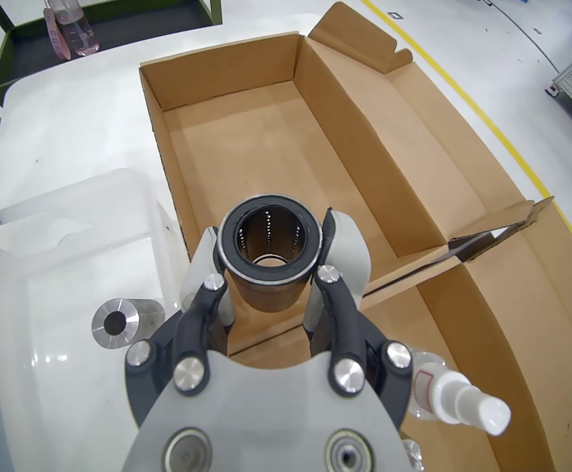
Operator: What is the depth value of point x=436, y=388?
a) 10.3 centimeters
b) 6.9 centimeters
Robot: a
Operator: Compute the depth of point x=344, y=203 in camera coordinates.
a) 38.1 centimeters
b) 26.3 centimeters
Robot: b
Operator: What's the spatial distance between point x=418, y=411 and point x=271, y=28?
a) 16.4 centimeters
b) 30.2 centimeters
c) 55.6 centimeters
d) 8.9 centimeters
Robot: c
